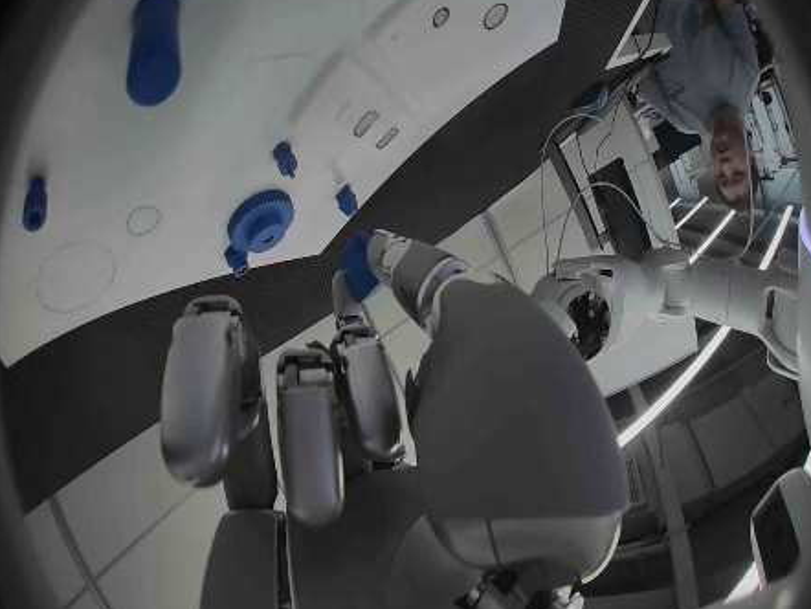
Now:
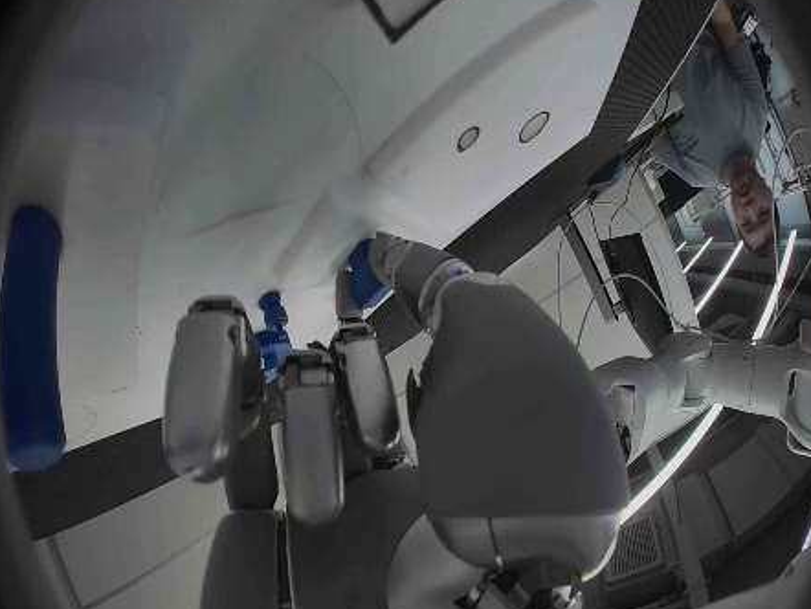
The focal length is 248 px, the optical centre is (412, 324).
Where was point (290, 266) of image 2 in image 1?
[302, 114]
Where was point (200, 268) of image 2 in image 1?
[237, 100]
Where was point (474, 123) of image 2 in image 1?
[444, 5]
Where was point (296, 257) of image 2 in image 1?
[308, 106]
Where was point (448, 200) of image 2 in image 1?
[429, 77]
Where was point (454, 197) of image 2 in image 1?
[434, 74]
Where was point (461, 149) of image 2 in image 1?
[436, 25]
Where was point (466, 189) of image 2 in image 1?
[445, 68]
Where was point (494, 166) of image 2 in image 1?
[467, 48]
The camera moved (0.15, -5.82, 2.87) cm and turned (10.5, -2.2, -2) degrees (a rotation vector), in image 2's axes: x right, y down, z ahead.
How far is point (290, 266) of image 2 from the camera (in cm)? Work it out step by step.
Match in image 1: (302, 114)
Lens distortion: too large to triangulate
Depth ≈ 11.6 cm
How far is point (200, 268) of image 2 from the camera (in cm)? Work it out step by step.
Match in image 1: (237, 100)
Lens distortion: too large to triangulate
Depth ≈ 7.5 cm
